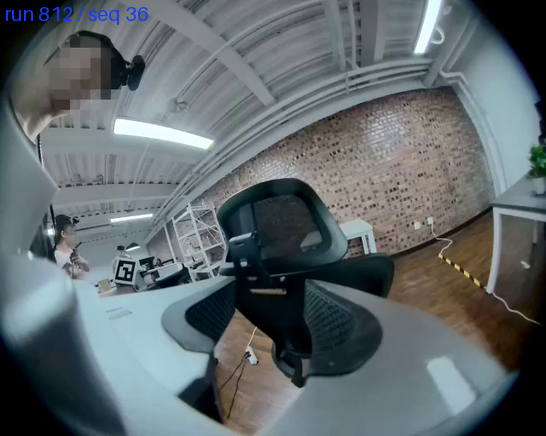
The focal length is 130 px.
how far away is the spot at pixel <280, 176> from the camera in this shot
About 2.32 meters
